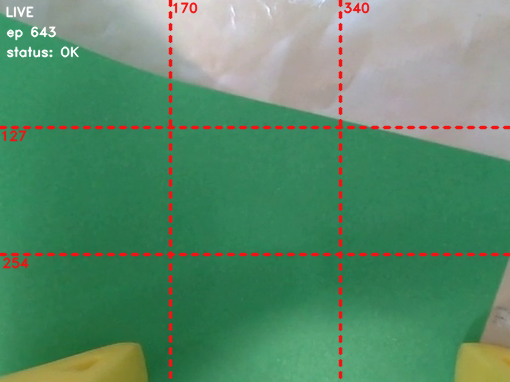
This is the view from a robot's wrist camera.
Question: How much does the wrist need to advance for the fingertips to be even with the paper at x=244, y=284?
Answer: approx. 1.1 cm

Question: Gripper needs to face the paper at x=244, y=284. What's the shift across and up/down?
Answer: left: 1.3 cm; up: 1.3 cm

